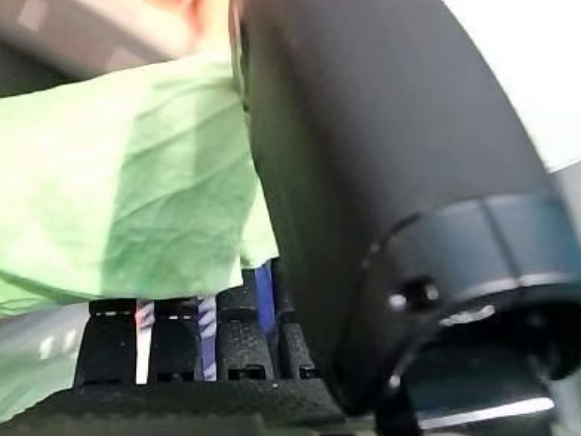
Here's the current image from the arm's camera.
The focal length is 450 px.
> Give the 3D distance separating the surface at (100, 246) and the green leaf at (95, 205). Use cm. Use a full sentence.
The straight-line distance between the surface at (100, 246) and the green leaf at (95, 205) is 1.2 cm.
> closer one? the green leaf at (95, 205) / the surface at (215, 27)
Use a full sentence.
The nearer to the camera, of the green leaf at (95, 205) and the surface at (215, 27), is the green leaf at (95, 205).
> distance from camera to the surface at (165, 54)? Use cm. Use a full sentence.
The photo places the surface at (165, 54) at a depth of 31.2 cm.
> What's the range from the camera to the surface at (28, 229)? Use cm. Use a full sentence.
The distance from the camera to the surface at (28, 229) is 11.6 cm.
